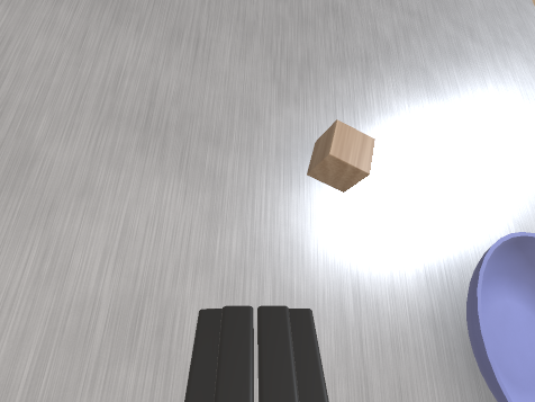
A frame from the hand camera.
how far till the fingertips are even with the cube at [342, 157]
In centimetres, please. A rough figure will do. About 15 centimetres.
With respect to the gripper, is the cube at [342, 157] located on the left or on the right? Right.
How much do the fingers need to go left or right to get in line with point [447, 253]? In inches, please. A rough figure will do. Right 6 inches.
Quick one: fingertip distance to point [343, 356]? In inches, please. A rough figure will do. About 6 inches.
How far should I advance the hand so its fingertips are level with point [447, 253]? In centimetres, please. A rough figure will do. About 15 centimetres.
